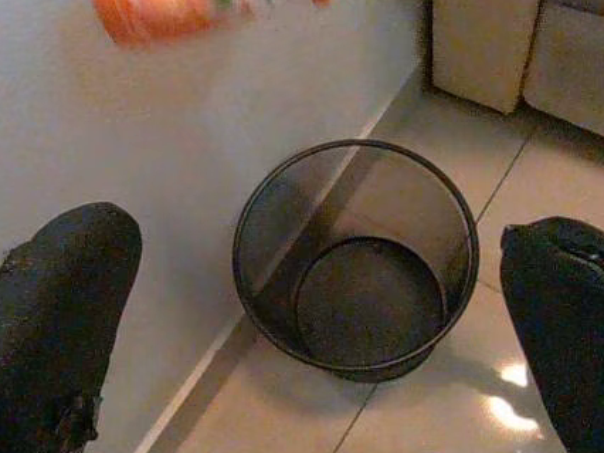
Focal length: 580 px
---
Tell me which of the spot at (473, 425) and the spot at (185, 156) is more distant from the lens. The spot at (473, 425).
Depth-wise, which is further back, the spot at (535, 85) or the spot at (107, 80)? The spot at (535, 85).
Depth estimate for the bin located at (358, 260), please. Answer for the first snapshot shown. Around 33.4 inches.
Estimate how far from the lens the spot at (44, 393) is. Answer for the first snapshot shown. Around 2.6 inches.
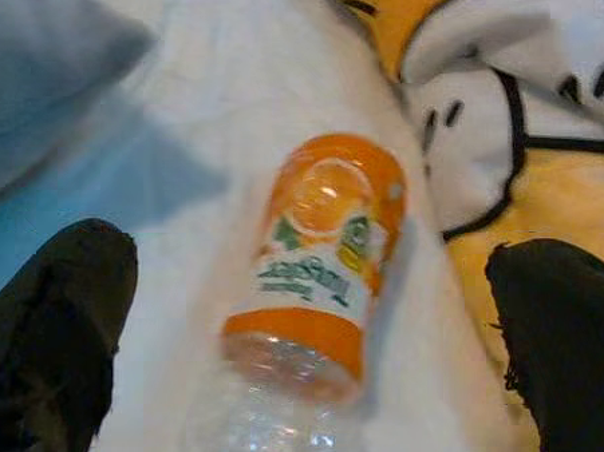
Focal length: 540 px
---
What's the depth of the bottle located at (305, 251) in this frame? Around 8.0 inches.
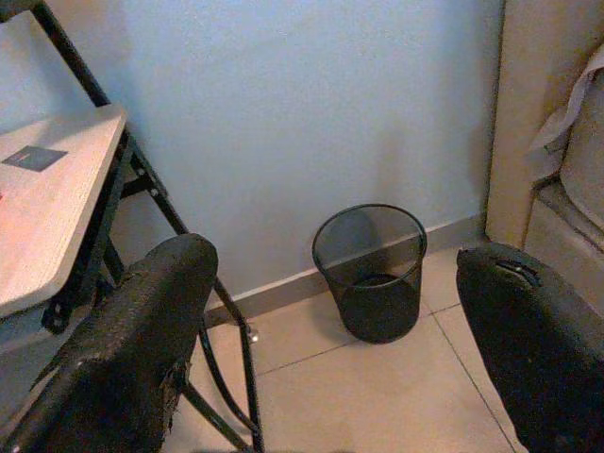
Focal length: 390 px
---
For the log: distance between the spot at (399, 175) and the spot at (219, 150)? Around 16.2 inches.
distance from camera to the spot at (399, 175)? Around 35.1 inches.
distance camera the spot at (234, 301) Around 40.5 inches.
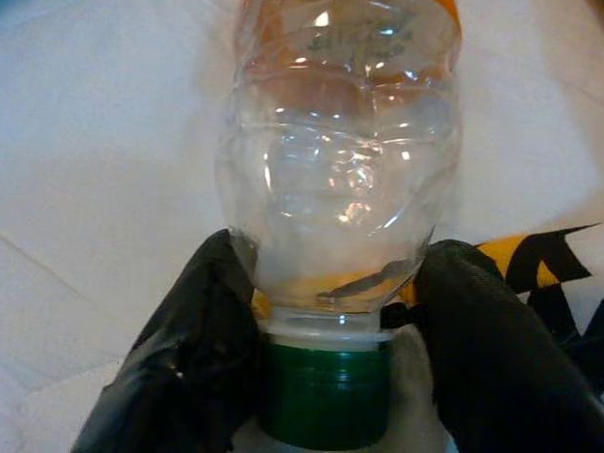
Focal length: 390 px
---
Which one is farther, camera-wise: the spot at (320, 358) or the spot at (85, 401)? The spot at (85, 401).
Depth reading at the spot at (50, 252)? Around 4.3 inches.
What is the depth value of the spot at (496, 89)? Around 4.5 inches.
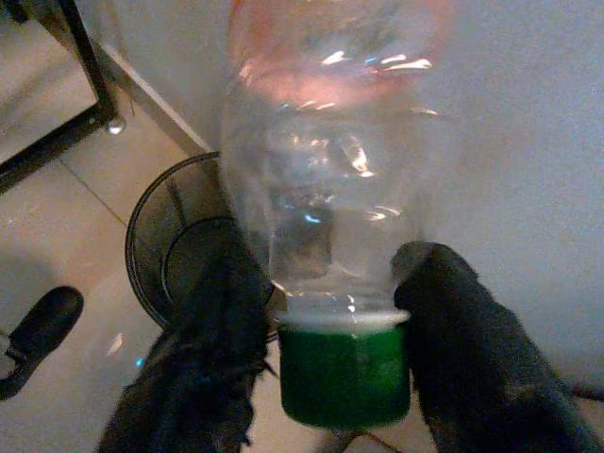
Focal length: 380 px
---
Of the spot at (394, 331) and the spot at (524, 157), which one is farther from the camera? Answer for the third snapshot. The spot at (394, 331).
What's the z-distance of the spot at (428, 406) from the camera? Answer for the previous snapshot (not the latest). Around 3.2 inches.
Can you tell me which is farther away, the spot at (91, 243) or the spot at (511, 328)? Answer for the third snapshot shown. The spot at (91, 243).
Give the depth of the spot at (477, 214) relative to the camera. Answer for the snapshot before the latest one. Around 3.8 inches.
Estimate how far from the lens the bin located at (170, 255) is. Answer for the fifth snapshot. Around 27.0 inches.
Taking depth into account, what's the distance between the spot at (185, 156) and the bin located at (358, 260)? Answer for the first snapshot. Around 16.4 inches.
